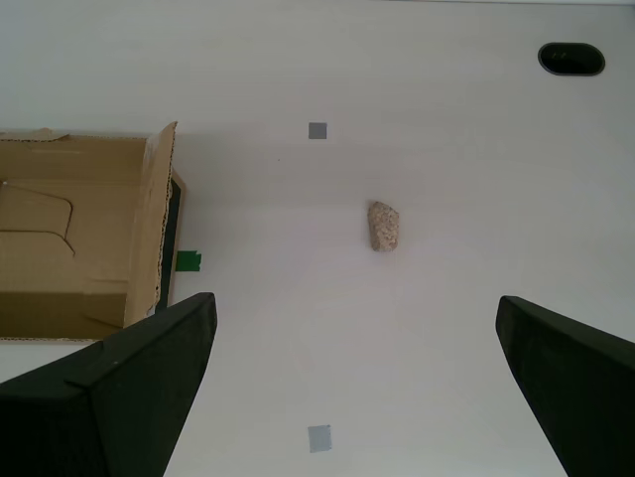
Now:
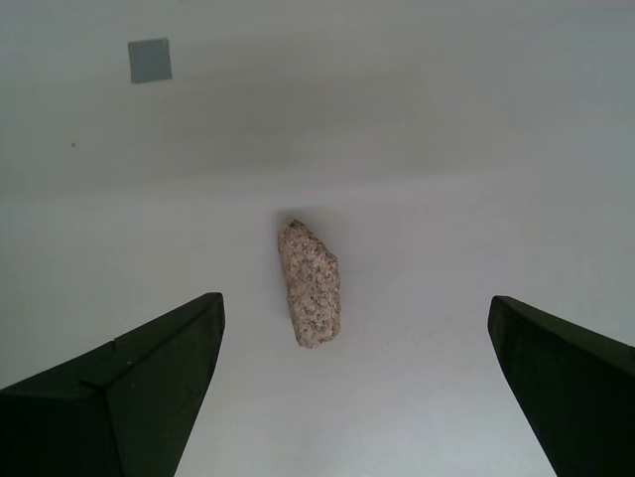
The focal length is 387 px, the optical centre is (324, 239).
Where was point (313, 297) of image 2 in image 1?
[387, 227]
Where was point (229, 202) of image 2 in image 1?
[348, 192]
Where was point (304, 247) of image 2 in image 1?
[384, 208]
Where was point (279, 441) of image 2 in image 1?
[359, 309]
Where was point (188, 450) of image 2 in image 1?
[312, 307]
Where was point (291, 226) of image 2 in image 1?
[375, 203]
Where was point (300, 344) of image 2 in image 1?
[378, 250]
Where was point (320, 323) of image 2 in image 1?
[390, 237]
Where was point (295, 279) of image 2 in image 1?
[378, 221]
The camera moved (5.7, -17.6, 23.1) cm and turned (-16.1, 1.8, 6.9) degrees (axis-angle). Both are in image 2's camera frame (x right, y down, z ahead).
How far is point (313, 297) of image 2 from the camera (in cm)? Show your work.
Match in image 1: (387, 227)
Lens distortion: small
Corrected for the turn = (387, 227) rotated by (16.1, -1.8, -6.9) degrees = (369, 107)
Shift in y = 107 - 297 = -190 px
Pixels from centre = 107 - 239 = -132 px
Depth = (focal length * move down - pixels from centre * move ahead) / shift = (387 * (-17.6) - (-132) * 23.1) / (-190) = (-6811.2 - (-3049.2)) / (-190) = -3762 / (-190) = 19.8 cm
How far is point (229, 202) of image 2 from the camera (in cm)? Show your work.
Match in image 1: (348, 192)
Lens distortion: small
Corrected for the turn = (348, 192) rotated by (16.1, -1.8, -6.9) degrees = (324, 73)
Shift in y = 73 - 202 = -129 px
Pixels from centre = 73 - 239 = -166 px
Depth = (focal length * move down - pixels from centre * move ahead) / shift = (387 * (-17.6) - (-166) * 23.1) / (-129) = (-6811.2 - (-3834.6)) / (-129) = -2976.6 / (-129) = 23.1 cm
